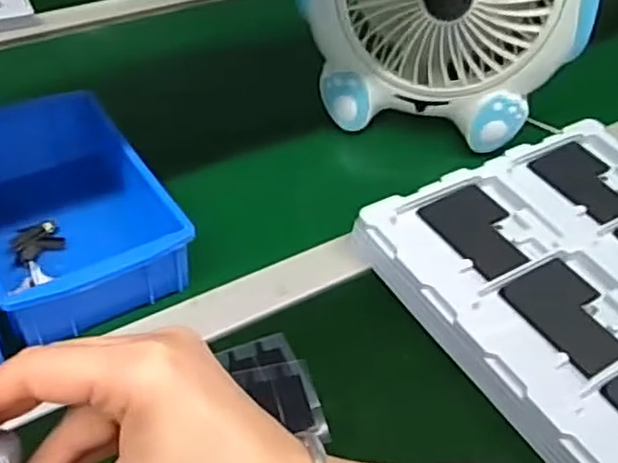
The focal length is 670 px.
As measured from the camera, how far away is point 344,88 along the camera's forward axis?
0.644 meters

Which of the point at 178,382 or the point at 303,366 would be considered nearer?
the point at 178,382

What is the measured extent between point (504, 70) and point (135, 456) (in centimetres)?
51.4

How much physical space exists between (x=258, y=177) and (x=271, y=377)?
289mm

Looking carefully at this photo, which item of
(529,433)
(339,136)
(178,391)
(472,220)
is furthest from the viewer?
(339,136)

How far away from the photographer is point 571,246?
539mm

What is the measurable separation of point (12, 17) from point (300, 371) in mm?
540

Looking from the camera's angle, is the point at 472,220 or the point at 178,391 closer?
the point at 178,391

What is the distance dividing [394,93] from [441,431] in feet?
1.120

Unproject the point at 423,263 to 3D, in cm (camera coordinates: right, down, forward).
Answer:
(8.7, 2.5, 50.6)

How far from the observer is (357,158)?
68.3cm

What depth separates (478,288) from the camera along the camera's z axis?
497mm

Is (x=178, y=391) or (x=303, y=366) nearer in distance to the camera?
(x=178, y=391)

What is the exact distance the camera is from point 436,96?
0.647 metres

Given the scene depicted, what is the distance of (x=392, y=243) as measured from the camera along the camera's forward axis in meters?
0.518

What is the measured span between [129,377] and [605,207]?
498 mm

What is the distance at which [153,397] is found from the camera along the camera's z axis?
0.211 meters

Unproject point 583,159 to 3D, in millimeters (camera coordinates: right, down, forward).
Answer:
(262, -67, 646)

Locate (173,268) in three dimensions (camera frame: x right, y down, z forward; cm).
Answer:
(-9.7, 2.7, 48.7)

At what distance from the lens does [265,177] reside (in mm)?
701

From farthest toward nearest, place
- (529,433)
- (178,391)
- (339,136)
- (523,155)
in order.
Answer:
(339,136) > (523,155) > (529,433) > (178,391)

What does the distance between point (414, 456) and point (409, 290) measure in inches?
4.76

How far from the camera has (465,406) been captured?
1.512 feet
